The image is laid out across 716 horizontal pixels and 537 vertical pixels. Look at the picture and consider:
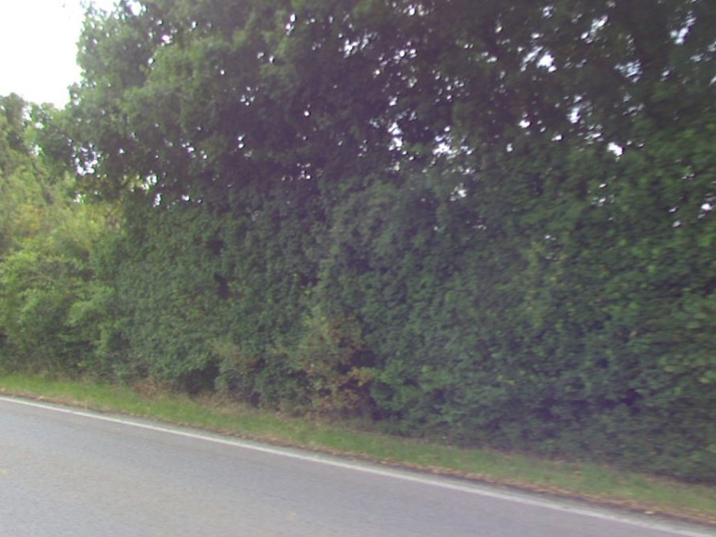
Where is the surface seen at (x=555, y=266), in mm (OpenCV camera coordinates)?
(1987, -15, 7953)

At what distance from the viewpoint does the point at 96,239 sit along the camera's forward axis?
14693 mm

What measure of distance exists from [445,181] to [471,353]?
6.22 ft

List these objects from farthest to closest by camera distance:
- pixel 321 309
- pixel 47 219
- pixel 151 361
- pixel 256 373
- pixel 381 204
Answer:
1. pixel 47 219
2. pixel 151 361
3. pixel 256 373
4. pixel 321 309
5. pixel 381 204

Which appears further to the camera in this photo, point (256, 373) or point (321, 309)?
point (256, 373)

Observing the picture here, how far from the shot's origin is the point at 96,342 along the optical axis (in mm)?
14230

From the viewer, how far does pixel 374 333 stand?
979cm

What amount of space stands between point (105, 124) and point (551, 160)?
6.95 m

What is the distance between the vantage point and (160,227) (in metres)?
13.0

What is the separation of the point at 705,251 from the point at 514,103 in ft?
8.51

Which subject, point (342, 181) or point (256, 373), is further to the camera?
point (256, 373)

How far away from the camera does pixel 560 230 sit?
315 inches

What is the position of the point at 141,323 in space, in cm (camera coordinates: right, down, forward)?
(-356, 88, 1325)

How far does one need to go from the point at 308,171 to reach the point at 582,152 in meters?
4.83

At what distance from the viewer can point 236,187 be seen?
37.2 feet

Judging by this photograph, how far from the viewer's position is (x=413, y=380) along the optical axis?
943 cm

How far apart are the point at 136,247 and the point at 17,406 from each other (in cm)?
333

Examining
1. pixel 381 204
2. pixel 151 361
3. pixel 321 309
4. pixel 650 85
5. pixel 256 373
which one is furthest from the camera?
pixel 151 361

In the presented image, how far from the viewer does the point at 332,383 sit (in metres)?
11.0

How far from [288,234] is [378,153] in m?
1.92

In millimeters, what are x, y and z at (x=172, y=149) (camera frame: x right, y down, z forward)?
(-2801, -1739, 12141)

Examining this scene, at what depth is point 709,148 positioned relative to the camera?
270 inches

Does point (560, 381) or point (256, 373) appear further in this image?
point (256, 373)
